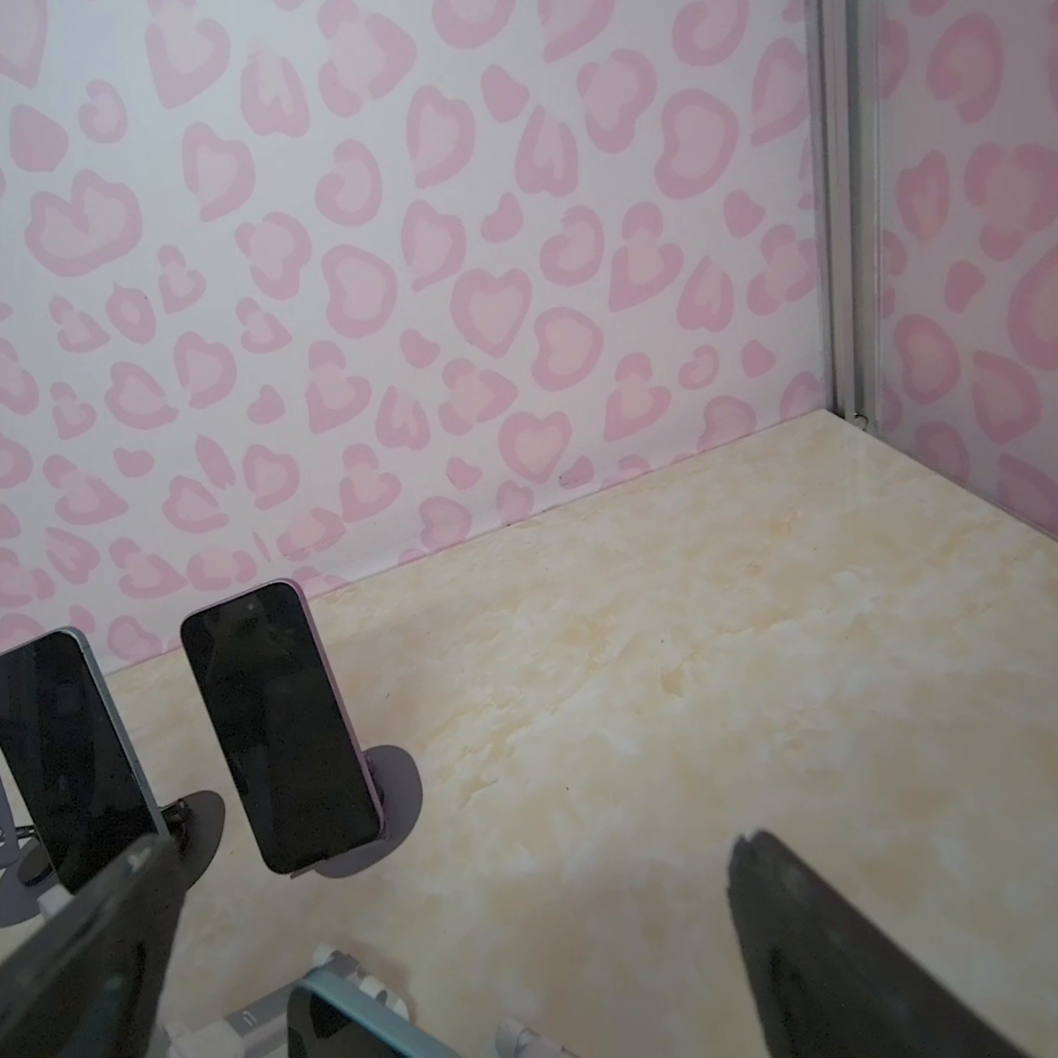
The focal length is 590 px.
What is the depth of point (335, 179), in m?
0.488
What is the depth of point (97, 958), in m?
0.075
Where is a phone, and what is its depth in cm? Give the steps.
Position in the image: (252, 640)
Edge pixels: (234, 597), (331, 857)
Apparent size = √((331 - 234)² + (857 - 597)²) = 278 px
Actual size ≈ 14.5 cm
Depth = focal length × actual size / apparent size = 590 × 14.5 / 278 = 30.8 cm
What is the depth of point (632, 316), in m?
0.545
